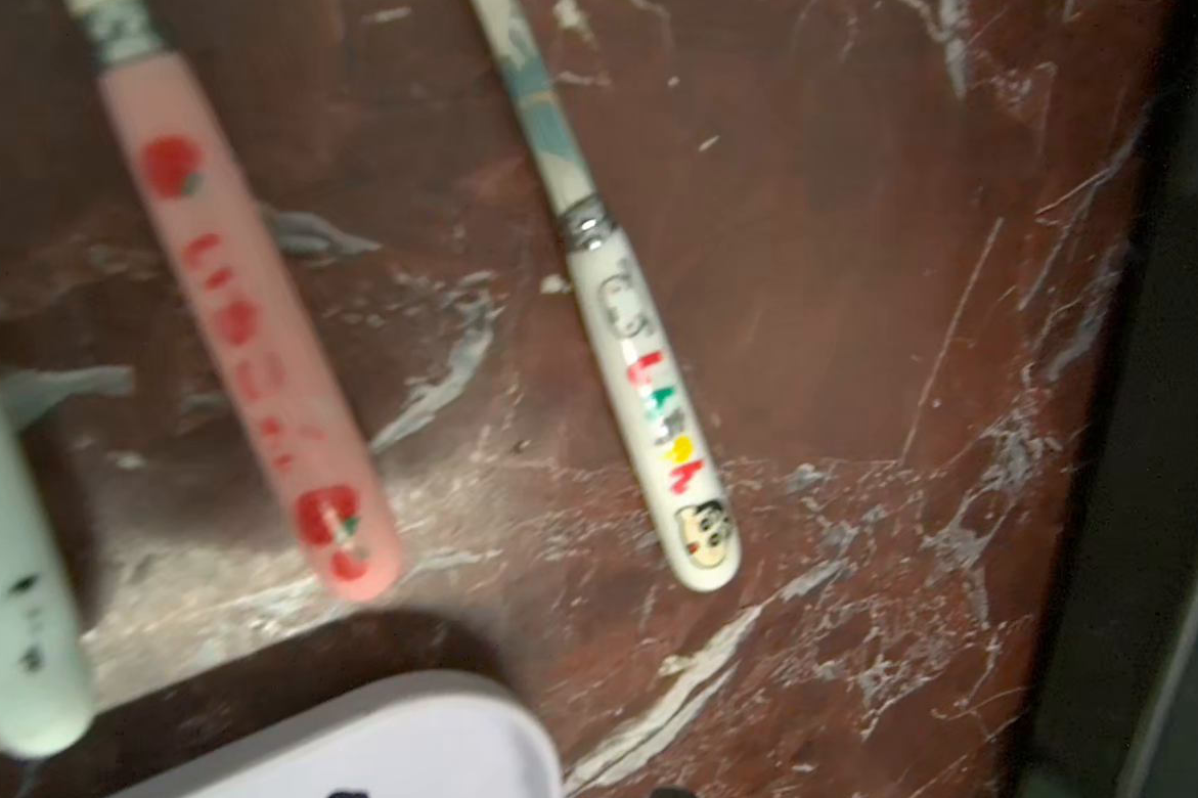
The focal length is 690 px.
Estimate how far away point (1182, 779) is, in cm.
21.0
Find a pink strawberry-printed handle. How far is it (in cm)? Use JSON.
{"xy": [253, 318], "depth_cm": 9.4}
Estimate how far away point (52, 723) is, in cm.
9.8
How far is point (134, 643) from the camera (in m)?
0.12
